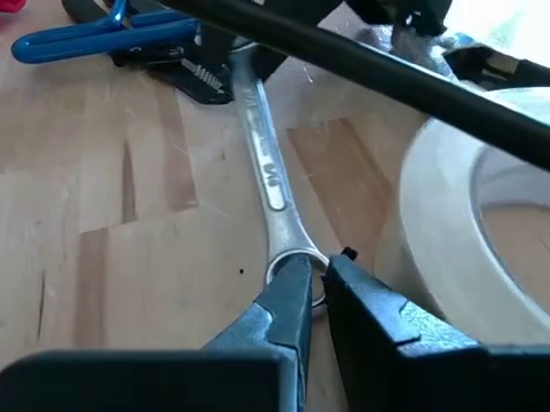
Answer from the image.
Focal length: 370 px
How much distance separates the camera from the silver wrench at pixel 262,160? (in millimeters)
~127 millimeters.
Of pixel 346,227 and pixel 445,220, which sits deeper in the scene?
Pixel 346,227.
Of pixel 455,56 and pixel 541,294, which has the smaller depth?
Pixel 541,294.
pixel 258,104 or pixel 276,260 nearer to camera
Pixel 276,260.
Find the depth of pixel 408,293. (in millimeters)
~83 millimeters.
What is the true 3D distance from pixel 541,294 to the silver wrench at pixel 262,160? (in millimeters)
~91 millimeters.
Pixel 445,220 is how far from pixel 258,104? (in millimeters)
~88 millimeters.
